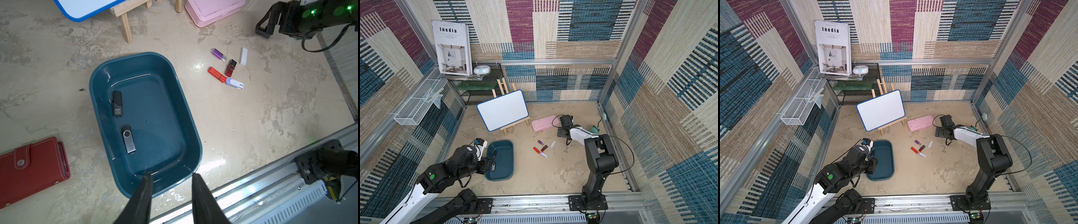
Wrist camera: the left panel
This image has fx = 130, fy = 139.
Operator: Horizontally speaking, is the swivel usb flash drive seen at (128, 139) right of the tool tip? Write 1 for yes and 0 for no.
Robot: 0
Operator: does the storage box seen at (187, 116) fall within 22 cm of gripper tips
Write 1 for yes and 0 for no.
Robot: 1
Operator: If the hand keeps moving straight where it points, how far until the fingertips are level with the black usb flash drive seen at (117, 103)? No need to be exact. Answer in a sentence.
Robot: The remaining forward travel before the fingers are even with the black usb flash drive seen at (117, 103) is 0.19 m.
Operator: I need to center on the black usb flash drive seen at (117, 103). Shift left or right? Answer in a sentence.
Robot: The black usb flash drive seen at (117, 103) is positioned to the gripper's left.
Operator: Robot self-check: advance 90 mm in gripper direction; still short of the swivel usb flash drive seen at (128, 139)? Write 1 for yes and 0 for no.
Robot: 1
